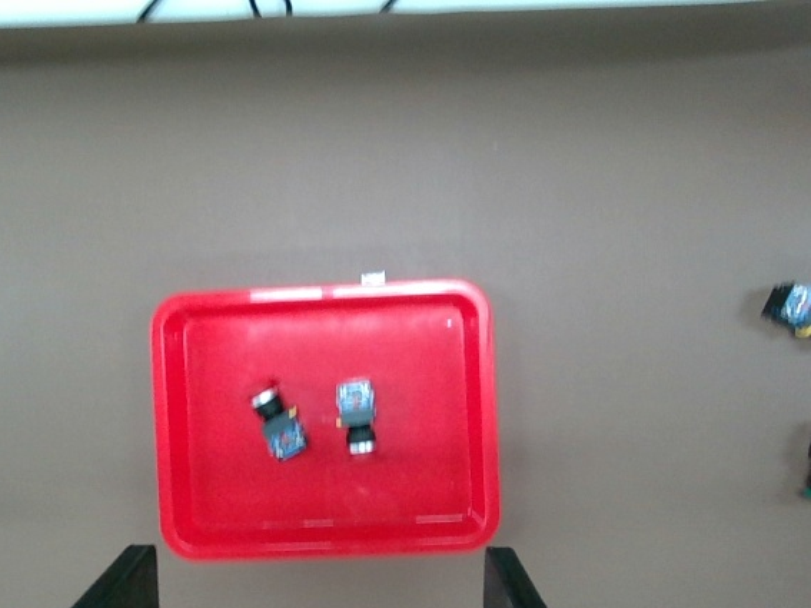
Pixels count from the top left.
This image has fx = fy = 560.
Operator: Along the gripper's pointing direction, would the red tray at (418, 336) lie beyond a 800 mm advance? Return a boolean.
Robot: false
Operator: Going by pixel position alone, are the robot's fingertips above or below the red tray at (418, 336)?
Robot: below
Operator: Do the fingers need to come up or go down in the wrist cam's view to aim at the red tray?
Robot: up
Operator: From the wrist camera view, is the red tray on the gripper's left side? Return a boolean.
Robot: false
